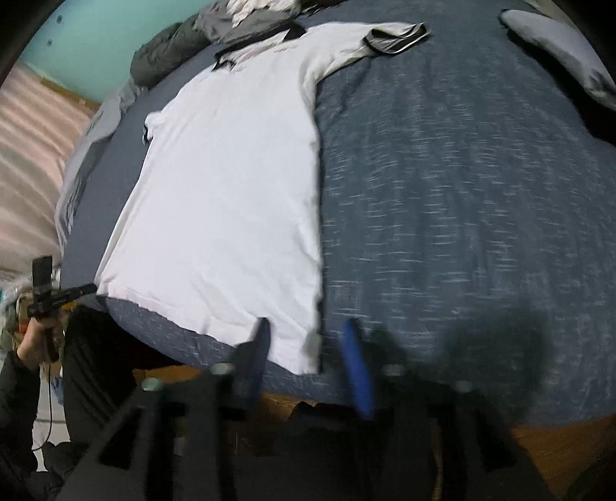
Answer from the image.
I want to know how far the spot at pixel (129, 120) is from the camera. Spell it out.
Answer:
Twenty-nine inches.
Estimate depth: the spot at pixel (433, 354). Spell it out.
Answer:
Five inches.
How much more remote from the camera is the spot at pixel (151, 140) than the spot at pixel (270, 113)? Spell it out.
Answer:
Seven inches.
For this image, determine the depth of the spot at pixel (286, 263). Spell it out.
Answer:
Seven inches.
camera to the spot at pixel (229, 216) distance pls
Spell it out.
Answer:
Nine inches.
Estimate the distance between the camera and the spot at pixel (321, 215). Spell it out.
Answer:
Seven inches.
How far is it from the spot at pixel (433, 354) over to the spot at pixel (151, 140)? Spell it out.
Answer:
Twenty-seven inches.
